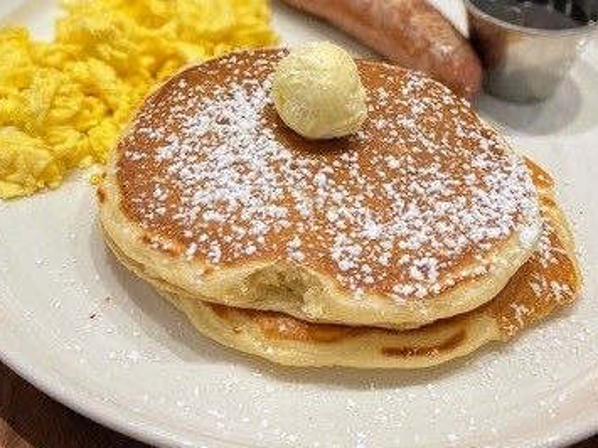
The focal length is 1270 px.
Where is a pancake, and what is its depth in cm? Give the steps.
Location: (401, 346)
Opposite edges: (206, 336), (580, 285)
Size in pixels = √((580 - 206)² + (336 - 285)²) = 377 px
Actual size ≈ 11.3 cm
Distance from the camera = focal length · actual size / size in pixels = 1270 · 11.3 / 377 = 38.1 cm
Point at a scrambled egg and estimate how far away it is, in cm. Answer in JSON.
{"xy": [100, 68], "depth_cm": 46.1}
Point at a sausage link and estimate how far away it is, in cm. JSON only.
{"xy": [373, 12], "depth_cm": 48.0}
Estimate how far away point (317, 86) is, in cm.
40.0
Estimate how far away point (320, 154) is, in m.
0.409
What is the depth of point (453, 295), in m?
0.376
